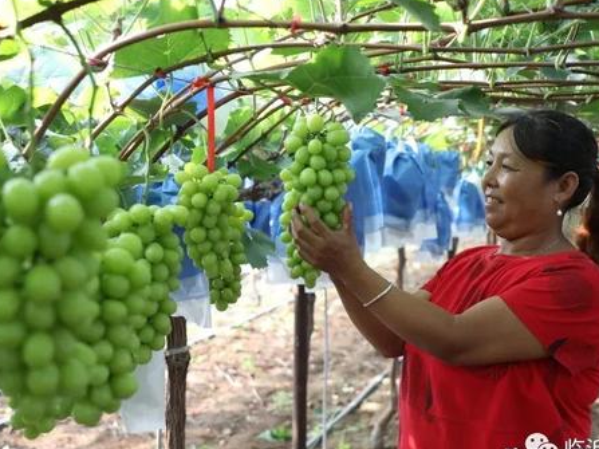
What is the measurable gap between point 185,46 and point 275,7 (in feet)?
2.65

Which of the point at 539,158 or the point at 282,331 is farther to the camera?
the point at 282,331

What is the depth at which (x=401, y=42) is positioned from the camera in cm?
208

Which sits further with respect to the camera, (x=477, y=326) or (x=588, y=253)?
(x=588, y=253)

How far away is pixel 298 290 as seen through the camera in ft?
11.9

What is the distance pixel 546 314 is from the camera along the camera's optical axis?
1.73 metres

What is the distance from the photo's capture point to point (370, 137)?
10.6 feet

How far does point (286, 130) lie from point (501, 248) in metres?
0.89

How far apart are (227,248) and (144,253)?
0.34 meters

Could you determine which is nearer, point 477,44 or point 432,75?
point 477,44

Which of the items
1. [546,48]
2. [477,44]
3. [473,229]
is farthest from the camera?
[473,229]

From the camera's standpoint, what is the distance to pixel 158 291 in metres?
1.12

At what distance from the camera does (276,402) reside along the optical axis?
618 centimetres

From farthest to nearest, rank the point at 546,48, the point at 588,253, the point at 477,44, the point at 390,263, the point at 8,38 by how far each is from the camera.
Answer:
1. the point at 390,263
2. the point at 588,253
3. the point at 477,44
4. the point at 546,48
5. the point at 8,38

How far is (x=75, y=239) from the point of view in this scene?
78cm

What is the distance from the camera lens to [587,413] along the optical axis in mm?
1952

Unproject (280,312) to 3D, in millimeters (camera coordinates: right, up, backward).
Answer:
(-222, -1043, -9143)

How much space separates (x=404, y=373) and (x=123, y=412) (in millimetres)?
760

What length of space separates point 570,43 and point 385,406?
16.0ft

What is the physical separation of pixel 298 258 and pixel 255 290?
778 cm

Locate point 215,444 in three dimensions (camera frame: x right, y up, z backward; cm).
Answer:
(-58, -151, -536)

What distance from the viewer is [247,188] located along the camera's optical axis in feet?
8.94

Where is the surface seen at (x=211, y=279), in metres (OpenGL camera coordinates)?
(-0.17, -0.11, -1.53)
